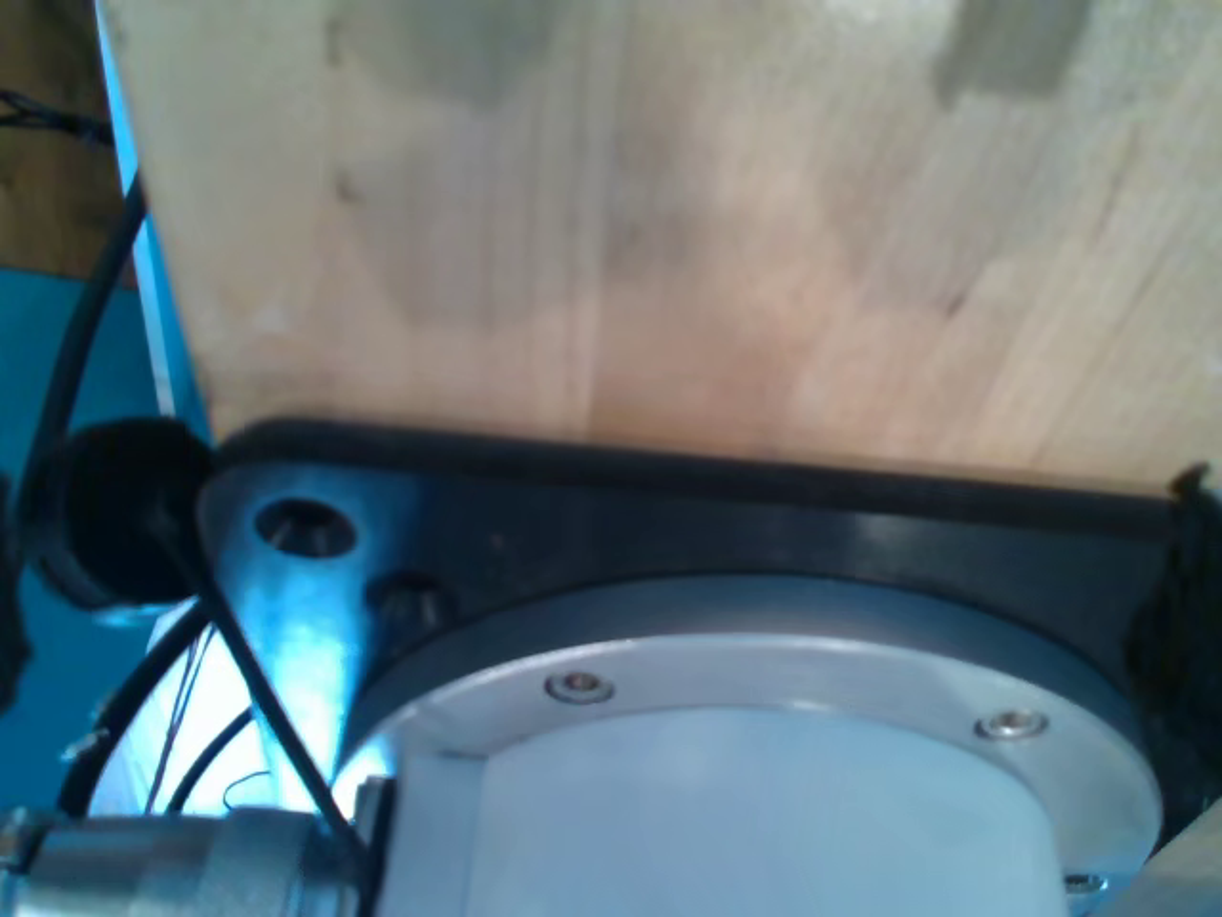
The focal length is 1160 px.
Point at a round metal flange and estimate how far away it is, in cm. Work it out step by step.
Location: (940, 669)
Edge pixels: (400, 666), (1136, 749)
Apparent span = √((1136 - 400)² + (749 - 666)²) = 741 px
Real span ≈ 9.4 cm
Distance from the camera = focal length × real span / apparent span = 1160 × 9.4 / 741 = 14.7 cm
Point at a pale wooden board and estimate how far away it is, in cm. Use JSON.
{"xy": [860, 230], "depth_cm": 11.0}
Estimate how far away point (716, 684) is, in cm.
14.0
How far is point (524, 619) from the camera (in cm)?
13.8
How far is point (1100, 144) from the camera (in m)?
0.102
